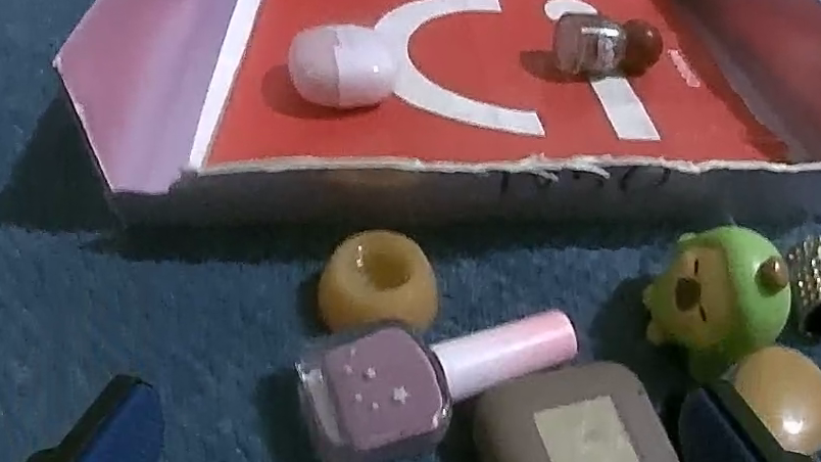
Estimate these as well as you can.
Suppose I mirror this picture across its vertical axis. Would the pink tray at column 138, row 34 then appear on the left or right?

Right.

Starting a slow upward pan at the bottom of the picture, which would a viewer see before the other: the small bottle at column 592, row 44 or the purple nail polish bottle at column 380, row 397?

The purple nail polish bottle.

